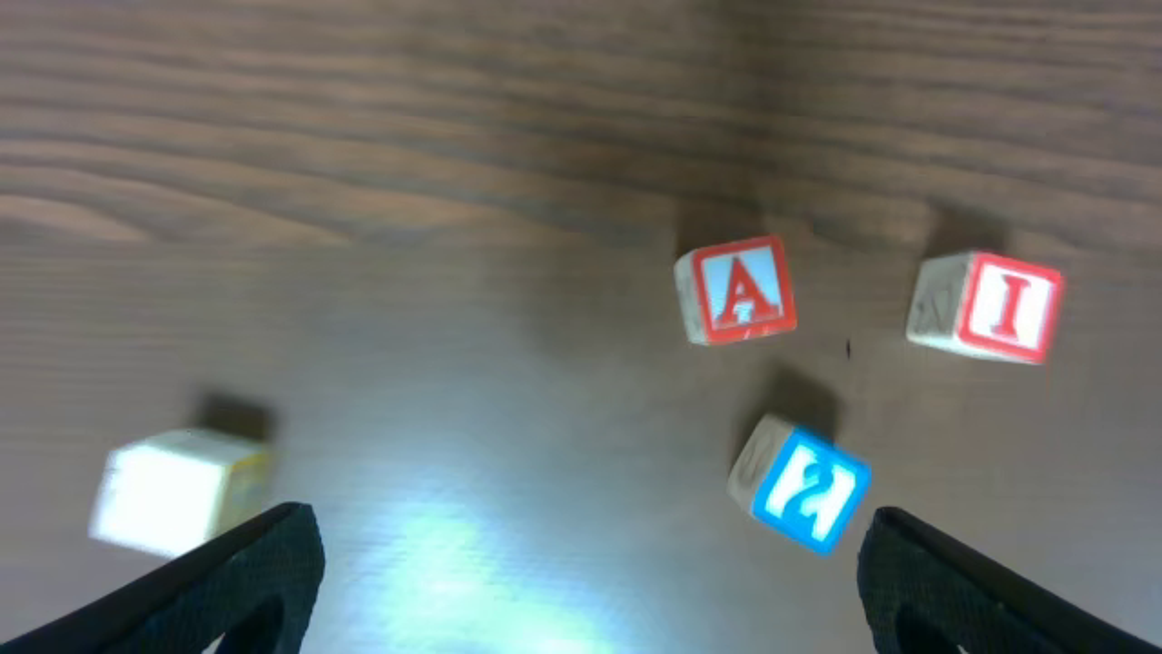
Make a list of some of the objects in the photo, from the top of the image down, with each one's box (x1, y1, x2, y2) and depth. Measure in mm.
1. wooden letter block: [675, 236, 797, 345]; 184 mm
2. wooden letter block: [906, 253, 1064, 363]; 185 mm
3. wooden letter block: [728, 416, 872, 554]; 185 mm
4. wooden letter block: [89, 429, 269, 558]; 184 mm

